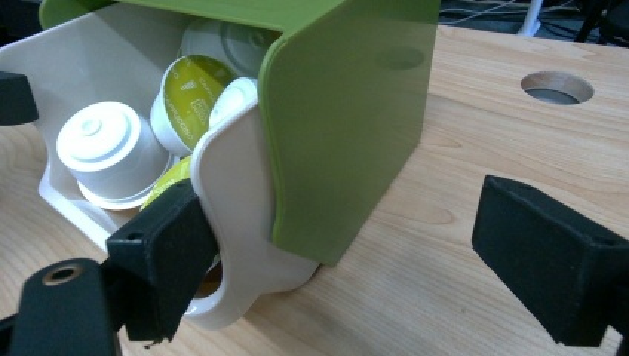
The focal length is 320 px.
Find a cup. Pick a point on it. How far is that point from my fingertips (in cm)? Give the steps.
Where the fingertips would meet: pixel (339, 196), depth ≈ 11.2 cm
Cup: pixel (114, 157), depth ≈ 14.6 cm
Ahead = object depth − fingertip depth = 14.6 − 11.2 = 3.4 cm
Right of the fingertips ≈ -9.9 cm
Down from the fingertips ≈ -1.6 cm
Total distance = √(ahead² + right² + down²) = √(3.4² + (-9.9)² + (-1.6)²) = 10.6 cm
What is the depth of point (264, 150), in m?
0.092
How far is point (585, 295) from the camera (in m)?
0.063
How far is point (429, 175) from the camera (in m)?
0.213
